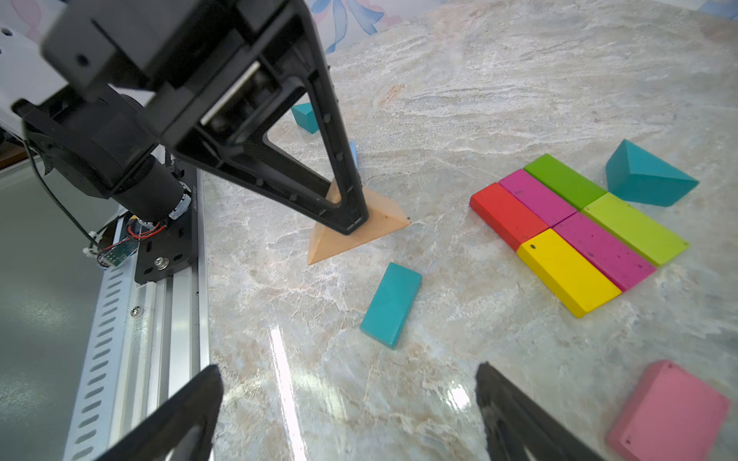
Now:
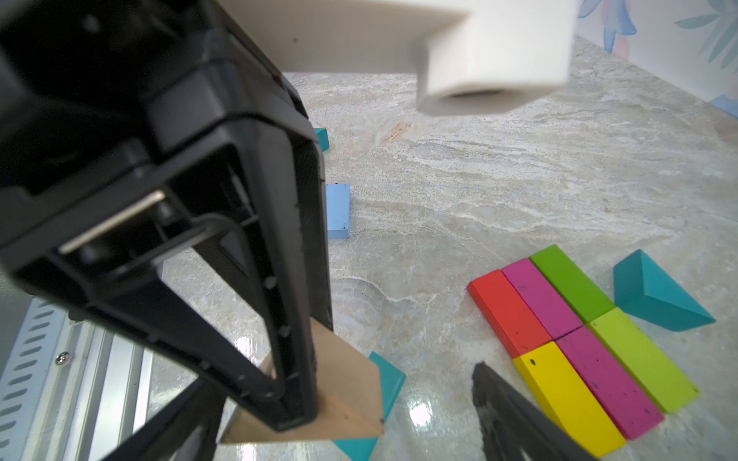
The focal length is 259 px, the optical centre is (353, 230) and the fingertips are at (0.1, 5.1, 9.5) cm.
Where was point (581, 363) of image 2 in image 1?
[577, 240]
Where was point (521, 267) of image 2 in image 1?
[516, 176]
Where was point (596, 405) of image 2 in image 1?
[593, 269]
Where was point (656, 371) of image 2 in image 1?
[648, 235]
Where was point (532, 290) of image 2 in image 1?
[528, 193]
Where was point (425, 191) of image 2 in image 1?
[424, 136]
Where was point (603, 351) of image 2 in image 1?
[597, 228]
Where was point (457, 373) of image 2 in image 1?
[467, 270]
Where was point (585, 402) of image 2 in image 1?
[583, 268]
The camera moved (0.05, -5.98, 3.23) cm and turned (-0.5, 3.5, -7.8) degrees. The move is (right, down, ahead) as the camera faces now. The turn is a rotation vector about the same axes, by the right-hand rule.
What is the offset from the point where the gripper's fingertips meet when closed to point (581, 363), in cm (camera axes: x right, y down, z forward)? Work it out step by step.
Match in image 1: (577, 240)
Lens distortion: small, but non-square pixels can throw off triangulation
Depth by eye ≈ 18.5 cm
Right of the camera ≈ 16.4 cm
Down from the camera ≈ 8.9 cm
Offset = (right, down, depth) − fingertips = (16.4, 8.9, 18.5) − (0.1, 5.1, 9.5) = (16.3, 3.8, 9.0) cm
If I closed now, would that point be between the fingertips? no
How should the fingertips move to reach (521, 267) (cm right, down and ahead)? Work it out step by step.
Match in image 1: (516, 176)
Lens distortion: small, but non-square pixels can throw off triangulation
Depth by eye ≈ 22.7 cm
Right of the camera ≈ 14.9 cm
Down from the camera ≈ 3.0 cm
Offset = (right, down, depth) − fingertips = (14.9, 3.0, 22.7) − (0.1, 5.1, 9.5) = (14.8, -2.1, 13.2) cm
If I closed now, would that point be between the fingertips? no
